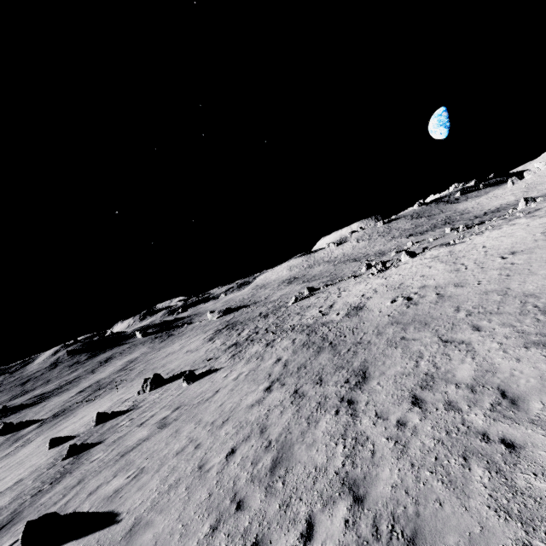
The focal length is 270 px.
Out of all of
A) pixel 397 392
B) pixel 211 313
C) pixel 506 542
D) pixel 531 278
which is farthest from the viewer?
pixel 211 313

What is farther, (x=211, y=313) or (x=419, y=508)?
(x=211, y=313)

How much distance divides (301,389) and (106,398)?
88.7 ft

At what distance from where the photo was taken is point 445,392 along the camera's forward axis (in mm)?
7199

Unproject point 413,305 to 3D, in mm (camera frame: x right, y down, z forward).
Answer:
(7454, 1745, 14500)

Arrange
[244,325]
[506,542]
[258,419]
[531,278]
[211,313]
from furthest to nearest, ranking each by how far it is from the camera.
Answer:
[211,313] → [244,325] → [531,278] → [258,419] → [506,542]

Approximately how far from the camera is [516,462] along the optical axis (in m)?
4.74

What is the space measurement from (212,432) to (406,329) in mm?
9146

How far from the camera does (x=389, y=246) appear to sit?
75.6 meters

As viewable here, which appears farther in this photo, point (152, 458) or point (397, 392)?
point (152, 458)

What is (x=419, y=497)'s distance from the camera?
4875 millimetres

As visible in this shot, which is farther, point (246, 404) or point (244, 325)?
point (244, 325)

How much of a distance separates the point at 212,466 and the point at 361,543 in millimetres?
5247

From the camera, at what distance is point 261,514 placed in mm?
5953

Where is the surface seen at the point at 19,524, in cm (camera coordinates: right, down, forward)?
(-927, 917, 997)

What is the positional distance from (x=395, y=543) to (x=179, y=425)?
425 inches

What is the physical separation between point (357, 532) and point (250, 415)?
20.9 ft

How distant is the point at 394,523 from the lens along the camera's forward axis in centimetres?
464

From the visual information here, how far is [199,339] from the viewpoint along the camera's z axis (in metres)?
44.1

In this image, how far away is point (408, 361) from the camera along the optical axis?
947cm

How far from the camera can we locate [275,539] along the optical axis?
207 inches

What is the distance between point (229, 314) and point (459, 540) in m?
68.9

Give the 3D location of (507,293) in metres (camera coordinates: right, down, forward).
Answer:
(9.25, 0.79, 10.78)
